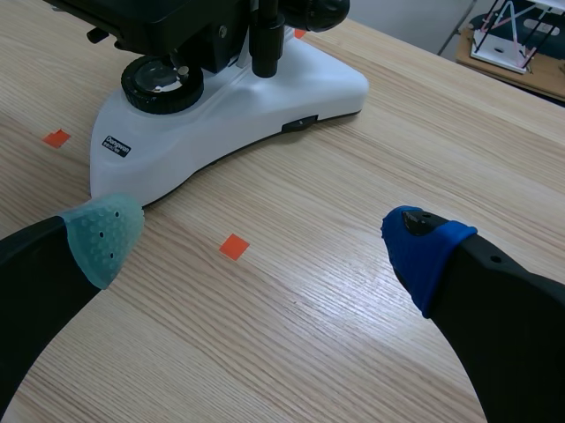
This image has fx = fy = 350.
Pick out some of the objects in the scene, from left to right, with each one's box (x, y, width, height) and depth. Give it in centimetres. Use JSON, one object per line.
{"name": "orange square sticker", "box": [42, 129, 29, 20], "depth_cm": 34.1}
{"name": "black and white microscope", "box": [46, 0, 323, 205], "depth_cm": 30.1}
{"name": "orange square sticker", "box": [220, 234, 30, 27], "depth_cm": 30.4}

